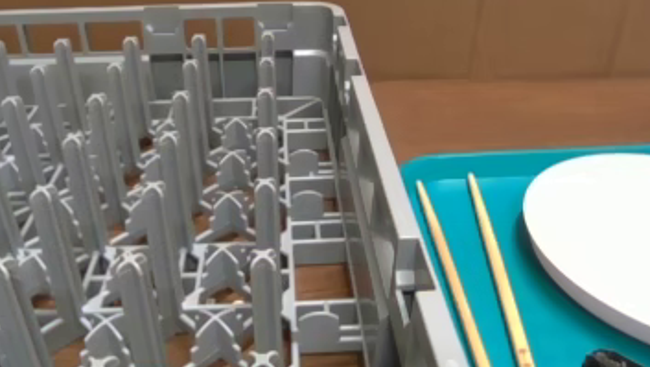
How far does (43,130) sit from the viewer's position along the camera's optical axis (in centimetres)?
43.3

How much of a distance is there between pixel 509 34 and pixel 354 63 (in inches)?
11.21

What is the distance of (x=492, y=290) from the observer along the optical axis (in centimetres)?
34.9

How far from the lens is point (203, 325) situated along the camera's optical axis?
308mm

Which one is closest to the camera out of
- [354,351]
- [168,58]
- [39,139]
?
[354,351]

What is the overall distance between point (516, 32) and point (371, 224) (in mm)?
396

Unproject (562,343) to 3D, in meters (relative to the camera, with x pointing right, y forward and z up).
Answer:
(0.121, 0.315, -0.082)

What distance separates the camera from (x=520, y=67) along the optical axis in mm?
616

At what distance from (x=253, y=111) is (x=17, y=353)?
30.7cm

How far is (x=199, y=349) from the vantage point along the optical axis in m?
0.282

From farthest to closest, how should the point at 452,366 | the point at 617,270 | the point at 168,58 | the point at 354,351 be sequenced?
the point at 168,58
the point at 617,270
the point at 354,351
the point at 452,366

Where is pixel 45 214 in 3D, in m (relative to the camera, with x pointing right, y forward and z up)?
(-0.131, 0.274, -0.015)

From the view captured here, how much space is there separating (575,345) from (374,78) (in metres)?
0.367

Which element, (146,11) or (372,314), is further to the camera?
(146,11)

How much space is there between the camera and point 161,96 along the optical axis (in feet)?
1.671

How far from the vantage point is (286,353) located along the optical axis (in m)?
0.306

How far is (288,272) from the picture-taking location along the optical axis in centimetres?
34.6

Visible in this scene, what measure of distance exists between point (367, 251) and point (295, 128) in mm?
224

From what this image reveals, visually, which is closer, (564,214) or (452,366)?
(452,366)

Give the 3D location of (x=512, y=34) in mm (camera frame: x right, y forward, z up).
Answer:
(185, 596, 148)

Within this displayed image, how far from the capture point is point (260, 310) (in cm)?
24.4

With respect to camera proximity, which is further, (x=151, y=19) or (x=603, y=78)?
(x=603, y=78)

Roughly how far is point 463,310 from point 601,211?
142mm
